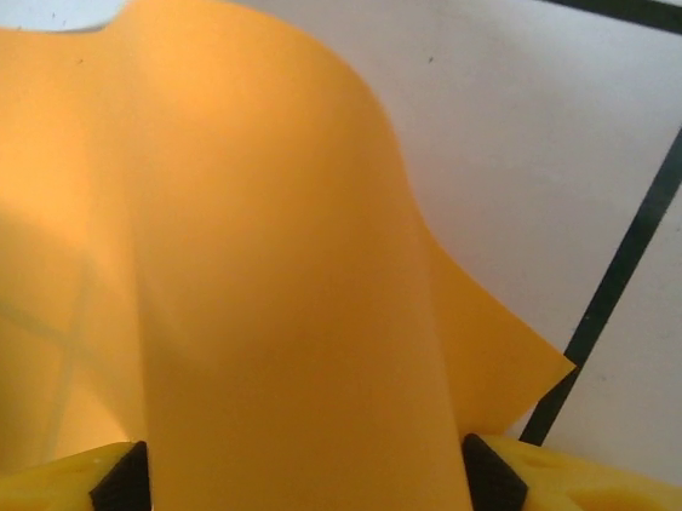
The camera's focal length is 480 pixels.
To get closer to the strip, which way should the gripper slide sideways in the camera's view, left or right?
Right
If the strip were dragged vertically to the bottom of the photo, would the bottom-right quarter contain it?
Yes
